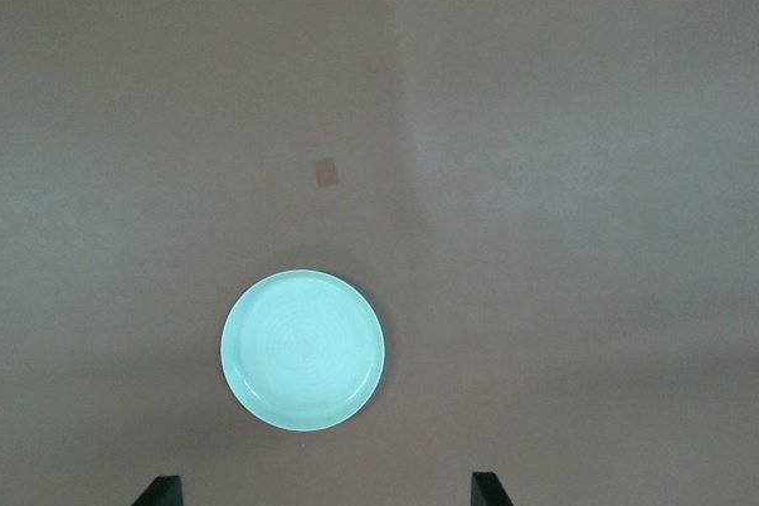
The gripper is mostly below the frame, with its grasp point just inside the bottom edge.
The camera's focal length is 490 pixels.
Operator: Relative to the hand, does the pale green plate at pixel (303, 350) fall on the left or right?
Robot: Left, I think.
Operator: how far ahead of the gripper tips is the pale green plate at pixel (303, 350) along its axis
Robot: 15.7 in more.
